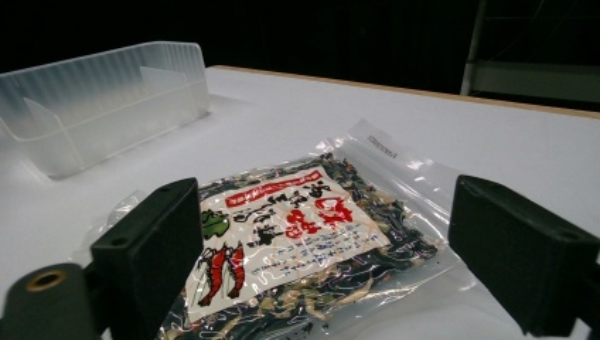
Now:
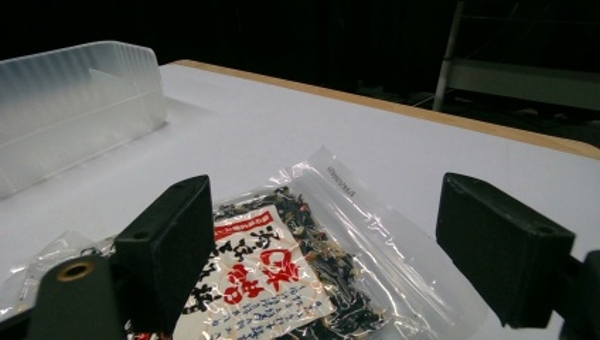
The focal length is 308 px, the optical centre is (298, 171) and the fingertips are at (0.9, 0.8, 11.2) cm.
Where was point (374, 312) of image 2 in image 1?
[428, 243]
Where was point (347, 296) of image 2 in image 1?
[401, 231]
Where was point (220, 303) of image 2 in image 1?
[282, 238]
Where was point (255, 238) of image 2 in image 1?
[308, 190]
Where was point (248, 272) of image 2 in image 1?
[305, 215]
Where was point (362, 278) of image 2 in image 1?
[413, 219]
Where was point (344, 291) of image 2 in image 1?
[397, 227]
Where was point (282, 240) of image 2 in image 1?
[333, 191]
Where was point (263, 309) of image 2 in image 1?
[323, 242]
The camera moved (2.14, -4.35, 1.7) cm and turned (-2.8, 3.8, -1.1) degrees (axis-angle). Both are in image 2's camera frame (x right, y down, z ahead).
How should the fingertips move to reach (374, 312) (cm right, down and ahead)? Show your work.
In image 1: (428, 243)
Lens distortion: small
Without the rotation = (428, 243) rotated by (2.8, -3.8, 1.1) degrees = (402, 228)
Disparity in y = 228 - 312 = -84 px
Pixels from centre = 228 - 171 = 57 px
Depth = (focal length × move down - pixels from centre × move ahead) / disparity = (308 × (-4.35) - 57 × 1.7) / (-84) = (-1339.8 - 96.9) / (-84) = -1436.7 / (-84) = 17.1 cm
Right of the camera = (x - centre x) × depth / focal length = (374 - 298) × 17.1 / 308 = 4.2 cm
Down from the camera = (y - centre y) × depth / focal length = (312 - 171) × 17.1 / 308 = 7.8 cm
Offset = (right, down, depth) - fingertips = (4.2, 7.8, 17.1) - (0.9, 0.8, 11.2) = (3.3, 7.0, 5.9) cm
Is that point where the fingertips would close? no
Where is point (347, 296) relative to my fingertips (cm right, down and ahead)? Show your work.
In image 1: (401, 231)
Lens distortion: small
Without the rotation = (401, 231) rotated by (2.8, -3.8, 1.1) degrees = (377, 216)
Disparity in y = 216 - 296 = -80 px
Pixels from centre = 216 - 171 = 45 px
Depth = (focal length × move down - pixels from centre × move ahead) / disparity = (308 × (-4.35) - 45 × 1.7) / (-80) = (-1339.8 - 76.5) / (-80) = -1416.3 / (-80) = 17.7 cm
Right of the camera = (x - centre x) × depth / focal length = (347 - 298) × 17.7 / 308 = 2.8 cm
Down from the camera = (y - centre y) × depth / focal length = (296 - 171) × 17.7 / 308 = 7.2 cm
Offset = (right, down, depth) - fingertips = (2.8, 7.2, 17.7) - (0.9, 0.8, 11.2) = (1.9, 6.4, 6.5) cm
Is that point where the fingertips would close? no
